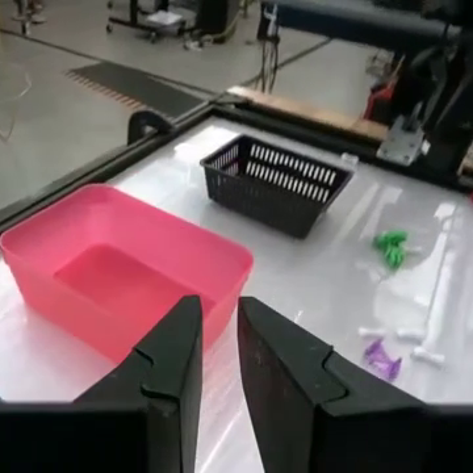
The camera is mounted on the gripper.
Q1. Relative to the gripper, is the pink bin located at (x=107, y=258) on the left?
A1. Yep.

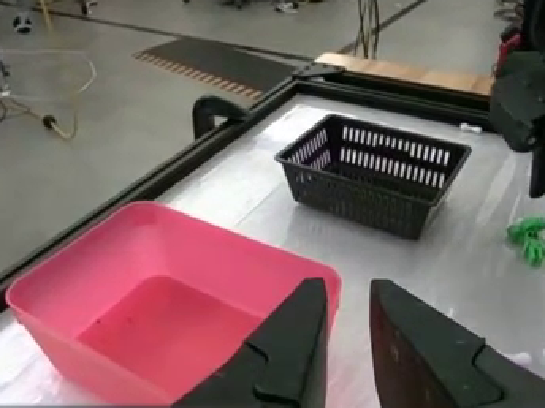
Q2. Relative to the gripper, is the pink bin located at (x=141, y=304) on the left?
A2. Yep.

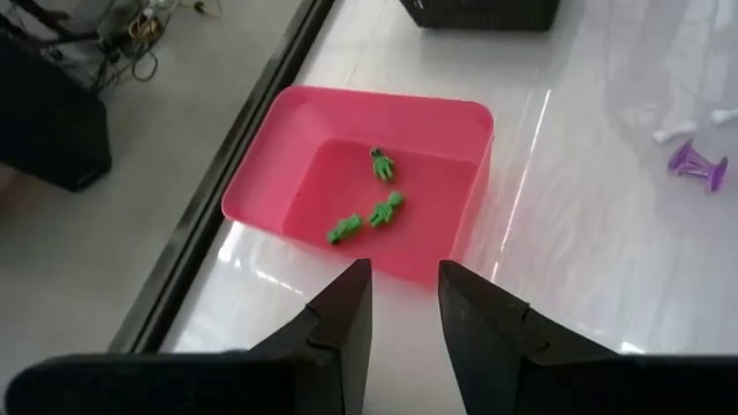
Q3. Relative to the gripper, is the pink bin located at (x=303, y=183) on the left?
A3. Yep.

